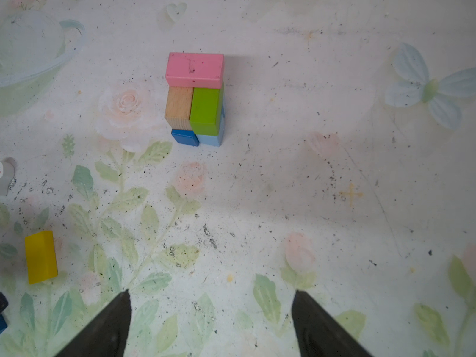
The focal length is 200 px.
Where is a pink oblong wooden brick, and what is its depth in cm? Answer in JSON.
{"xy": [194, 69], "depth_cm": 20.8}
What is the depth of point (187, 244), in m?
0.26
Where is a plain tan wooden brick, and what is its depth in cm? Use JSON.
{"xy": [178, 106], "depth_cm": 22.1}
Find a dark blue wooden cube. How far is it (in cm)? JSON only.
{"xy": [185, 137], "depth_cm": 25.1}
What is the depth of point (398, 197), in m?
0.23
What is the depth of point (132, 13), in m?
0.33
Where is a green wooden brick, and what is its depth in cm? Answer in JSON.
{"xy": [206, 109], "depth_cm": 21.6}
